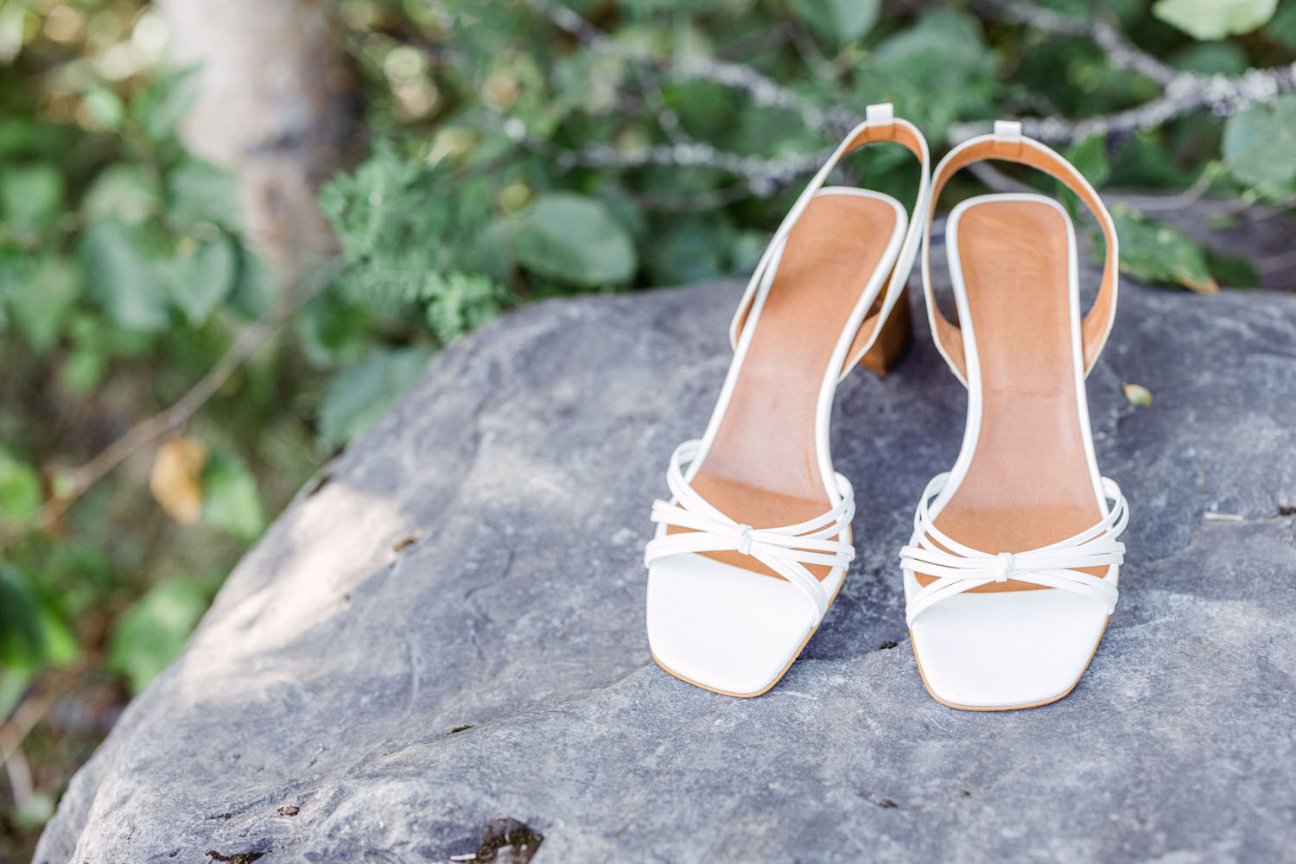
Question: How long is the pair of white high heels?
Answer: Around 26.5 centimetres.

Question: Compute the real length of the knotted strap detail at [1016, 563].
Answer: Around 8.2 centimetres.

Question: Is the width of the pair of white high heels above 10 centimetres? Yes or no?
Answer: Yes.

